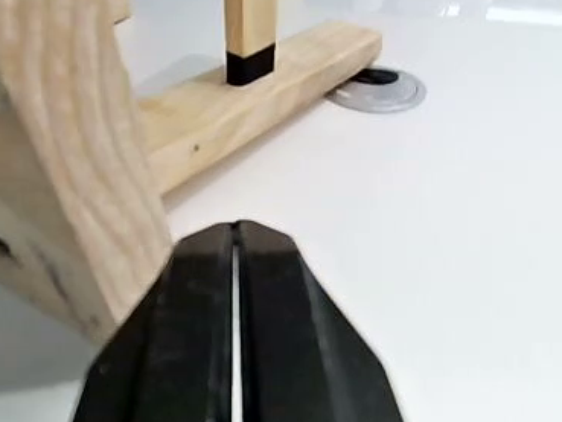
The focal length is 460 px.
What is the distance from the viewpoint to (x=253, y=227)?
0.091 meters

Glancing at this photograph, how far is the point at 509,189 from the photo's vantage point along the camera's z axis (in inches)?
8.24

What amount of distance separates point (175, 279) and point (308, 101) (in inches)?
7.36

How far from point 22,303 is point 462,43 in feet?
1.072

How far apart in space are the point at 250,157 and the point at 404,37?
19.4cm

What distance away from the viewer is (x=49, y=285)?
125 mm

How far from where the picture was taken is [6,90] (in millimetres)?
78

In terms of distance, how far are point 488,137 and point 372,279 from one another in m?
0.121

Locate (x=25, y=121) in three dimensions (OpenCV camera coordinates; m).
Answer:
(-0.048, -0.017, 0.081)

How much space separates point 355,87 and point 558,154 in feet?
0.345

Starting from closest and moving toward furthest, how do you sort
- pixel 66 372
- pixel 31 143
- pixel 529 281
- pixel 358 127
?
1. pixel 31 143
2. pixel 66 372
3. pixel 529 281
4. pixel 358 127

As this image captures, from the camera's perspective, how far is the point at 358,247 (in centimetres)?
17.6

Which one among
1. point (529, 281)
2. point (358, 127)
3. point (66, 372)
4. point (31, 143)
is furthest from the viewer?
point (358, 127)

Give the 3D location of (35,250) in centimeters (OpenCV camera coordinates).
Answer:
(-6.4, 1.0, 11.4)

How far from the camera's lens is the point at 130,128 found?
0.104 meters

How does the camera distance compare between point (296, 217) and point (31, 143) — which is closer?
point (31, 143)

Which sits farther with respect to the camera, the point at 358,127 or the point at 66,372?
the point at 358,127

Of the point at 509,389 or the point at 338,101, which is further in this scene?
the point at 338,101

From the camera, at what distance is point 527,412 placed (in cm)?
13.1

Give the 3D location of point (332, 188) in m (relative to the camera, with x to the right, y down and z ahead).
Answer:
(0.022, -0.010, 0.203)

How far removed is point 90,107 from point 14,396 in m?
0.083

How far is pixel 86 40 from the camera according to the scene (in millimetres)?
89

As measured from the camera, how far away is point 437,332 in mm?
149
